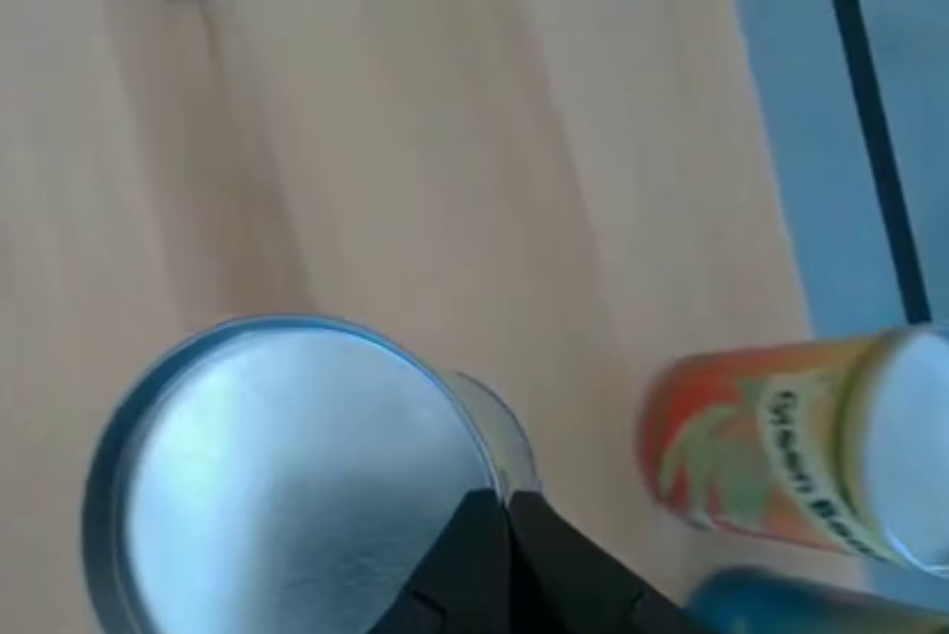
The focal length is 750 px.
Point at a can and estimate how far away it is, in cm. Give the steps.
Pixel: (860, 446)
Opposite edges: (847, 340), (847, 552)
Size in pixels = 552 - 340 = 212 px
Real size: about 5.8 cm
Depth = focal length * real size / size in pixels = 750 * 5.8 / 212 = 20.5 cm
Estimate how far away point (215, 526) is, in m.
0.109
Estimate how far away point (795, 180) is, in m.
1.452
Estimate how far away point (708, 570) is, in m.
0.283
